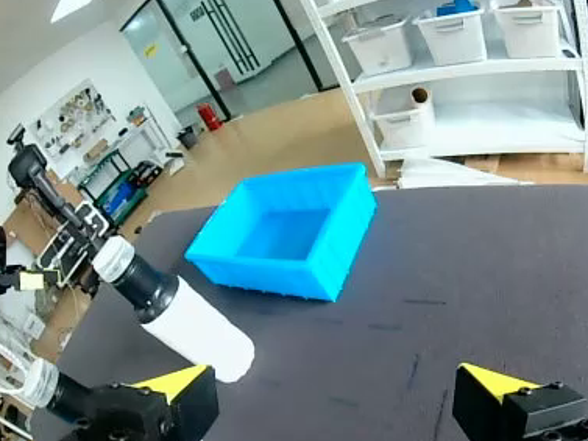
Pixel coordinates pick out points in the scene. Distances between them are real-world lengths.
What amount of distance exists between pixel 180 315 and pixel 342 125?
2.610 m

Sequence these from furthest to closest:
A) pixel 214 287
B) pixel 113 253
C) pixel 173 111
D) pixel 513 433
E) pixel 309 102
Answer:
pixel 173 111 > pixel 309 102 > pixel 214 287 > pixel 113 253 > pixel 513 433

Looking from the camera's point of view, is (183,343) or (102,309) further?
(102,309)

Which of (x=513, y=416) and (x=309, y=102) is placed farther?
(x=309, y=102)

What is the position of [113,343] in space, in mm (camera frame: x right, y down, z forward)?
(-354, 218, 530)

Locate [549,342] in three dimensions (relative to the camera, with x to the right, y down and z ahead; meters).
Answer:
(0.214, 0.100, 0.203)

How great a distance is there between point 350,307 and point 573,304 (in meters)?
0.232

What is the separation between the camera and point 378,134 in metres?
1.792

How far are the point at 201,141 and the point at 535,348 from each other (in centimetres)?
474.8

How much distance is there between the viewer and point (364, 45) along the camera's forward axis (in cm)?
133.7

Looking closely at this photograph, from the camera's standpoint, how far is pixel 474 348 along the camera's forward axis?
240 mm

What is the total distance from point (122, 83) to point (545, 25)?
507.6 centimetres

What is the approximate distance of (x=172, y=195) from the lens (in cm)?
348.9

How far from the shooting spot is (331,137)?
8.541ft

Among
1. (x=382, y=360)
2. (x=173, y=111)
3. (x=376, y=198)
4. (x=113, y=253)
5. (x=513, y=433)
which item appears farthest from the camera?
(x=173, y=111)

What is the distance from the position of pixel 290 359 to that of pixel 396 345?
4.55 inches

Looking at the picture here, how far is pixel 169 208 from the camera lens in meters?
3.247

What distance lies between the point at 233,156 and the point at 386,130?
82.48 inches

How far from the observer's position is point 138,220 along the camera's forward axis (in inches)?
139.98

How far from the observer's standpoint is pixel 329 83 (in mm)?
3566

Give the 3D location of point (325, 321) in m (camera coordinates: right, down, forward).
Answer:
(0.032, 0.110, 0.345)

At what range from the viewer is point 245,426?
11.39 inches

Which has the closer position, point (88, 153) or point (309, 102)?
point (309, 102)
